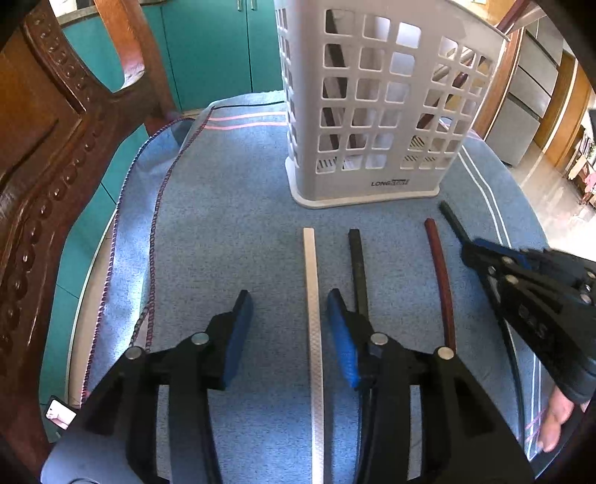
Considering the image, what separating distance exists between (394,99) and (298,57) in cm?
5.7

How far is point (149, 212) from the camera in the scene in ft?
0.527

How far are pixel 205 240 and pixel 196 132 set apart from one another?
0.128 meters

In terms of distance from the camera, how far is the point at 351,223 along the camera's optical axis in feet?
0.512

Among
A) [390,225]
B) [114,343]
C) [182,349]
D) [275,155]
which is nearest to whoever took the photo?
[182,349]

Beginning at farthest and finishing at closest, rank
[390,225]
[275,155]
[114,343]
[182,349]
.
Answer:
1. [275,155]
2. [390,225]
3. [114,343]
4. [182,349]

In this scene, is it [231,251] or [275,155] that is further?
[275,155]

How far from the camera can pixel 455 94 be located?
0.291ft

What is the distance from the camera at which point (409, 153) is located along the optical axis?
133 millimetres

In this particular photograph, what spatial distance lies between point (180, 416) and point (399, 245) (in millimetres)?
153

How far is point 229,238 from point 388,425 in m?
0.131

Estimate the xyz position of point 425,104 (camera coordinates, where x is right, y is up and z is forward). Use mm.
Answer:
(82, 81, 100)

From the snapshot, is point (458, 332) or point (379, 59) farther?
point (458, 332)

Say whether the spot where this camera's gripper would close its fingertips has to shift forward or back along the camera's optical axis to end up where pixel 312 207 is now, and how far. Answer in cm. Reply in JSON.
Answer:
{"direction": "forward", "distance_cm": 3.2}

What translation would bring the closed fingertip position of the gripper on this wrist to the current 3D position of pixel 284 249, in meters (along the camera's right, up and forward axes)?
(-0.002, 0.029, 0.013)

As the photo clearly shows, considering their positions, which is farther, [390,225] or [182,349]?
[390,225]

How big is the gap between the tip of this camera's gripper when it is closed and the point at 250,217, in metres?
0.062

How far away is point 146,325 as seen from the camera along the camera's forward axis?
0.338 ft

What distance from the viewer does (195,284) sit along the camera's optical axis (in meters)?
0.124

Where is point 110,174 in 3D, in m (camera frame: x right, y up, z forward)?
(-0.634, 0.238, 0.612)

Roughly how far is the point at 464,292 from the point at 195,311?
17.4 cm

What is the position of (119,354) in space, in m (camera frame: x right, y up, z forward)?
(-0.102, -0.069, 0.098)

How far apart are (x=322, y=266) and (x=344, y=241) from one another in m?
0.024

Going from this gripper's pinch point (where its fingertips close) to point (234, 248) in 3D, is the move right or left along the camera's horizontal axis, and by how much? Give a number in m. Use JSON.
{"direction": "left", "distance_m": 0.033}

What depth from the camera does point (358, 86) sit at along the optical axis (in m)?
0.092

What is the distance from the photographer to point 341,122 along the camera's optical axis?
0.111 metres

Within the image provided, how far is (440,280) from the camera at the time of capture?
12.6 cm
